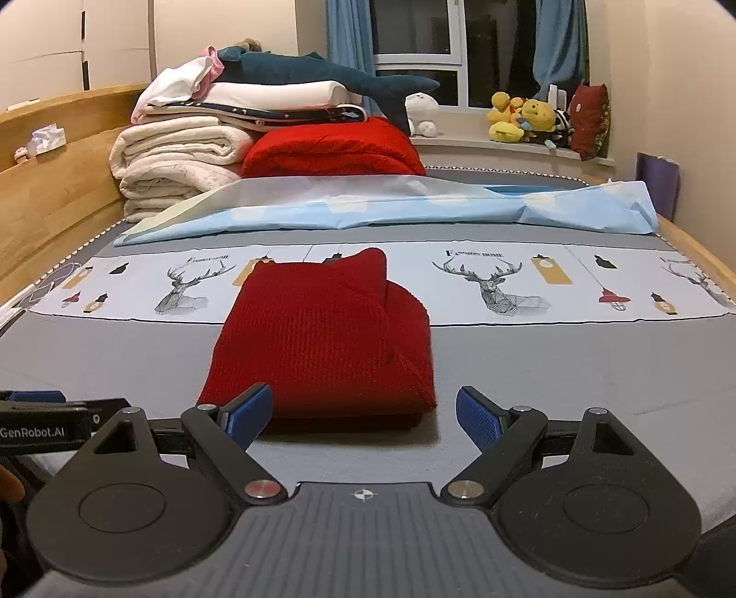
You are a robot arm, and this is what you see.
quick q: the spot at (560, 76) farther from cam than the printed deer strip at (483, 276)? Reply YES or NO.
YES.
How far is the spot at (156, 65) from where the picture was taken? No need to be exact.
Approx. 122 centimetres.
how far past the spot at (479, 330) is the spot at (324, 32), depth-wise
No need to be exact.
Approx. 103 centimetres.
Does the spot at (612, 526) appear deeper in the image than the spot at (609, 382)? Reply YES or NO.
NO.
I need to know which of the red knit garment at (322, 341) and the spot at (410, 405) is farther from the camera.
The red knit garment at (322, 341).
